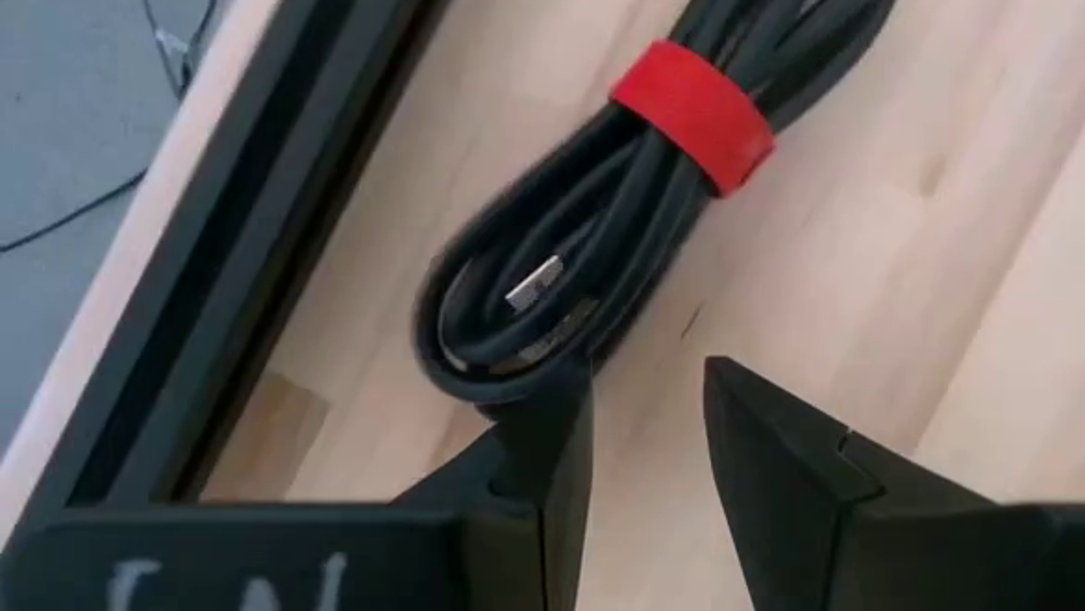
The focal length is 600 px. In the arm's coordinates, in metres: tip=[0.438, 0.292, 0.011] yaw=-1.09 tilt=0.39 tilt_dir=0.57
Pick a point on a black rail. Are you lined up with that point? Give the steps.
Black rail: at (278, 186)
Spot straight below the gripper: (650, 382)
Offset right in the image ≈ -0.063 m
Offset up in the image ≈ 0.035 m
Image right, in the arm's axes = (cos(yaw), sin(yaw)) = (cos(-1.09), sin(-1.09)) = (0.462, -0.887)
Image up, in the arm's axes = (-sin(yaw), cos(yaw)) = (0.887, 0.462)
Move = offset right × image right + offset up × image up = -0.063 × (0.462, -0.887) + 0.035 × (0.887, 0.462) = (0.002, 0.072) m
Goal = tip + move = (0.438, 0.292) + (0.002, 0.072) = (0.440, 0.364) m
Length of the move = √(0.002² + 0.072²) = 0.072 m
Lined up (within 0.02 m)? 0.072 ≥ 0.02, so no
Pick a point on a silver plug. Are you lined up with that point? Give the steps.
Silver plug: at (537, 286)
Spot straight below the gripper: (650, 382)
Offset right in the image ≈ -0.021 m
Offset up in the image ≈ 0.019 m
Image right, in the arm's axes = (cos(yaw), sin(yaw)) = (cos(-1.09), sin(-1.09)) = (0.462, -0.887)
Image up, in the arm's axes = (-sin(yaw), cos(yaw)) = (0.887, 0.462)
Move = offset right × image right + offset up × image up = -0.021 × (0.462, -0.887) + 0.019 × (0.887, 0.462) = (0.007, 0.027) m
Goal = tip + move = (0.438, 0.292) + (0.007, 0.027) = (0.445, 0.319) m
Length of the move = √(0.007² + 0.027²) = 0.028 m
Lined up (within 0.02 m)? 0.028 ≥ 0.02, so no
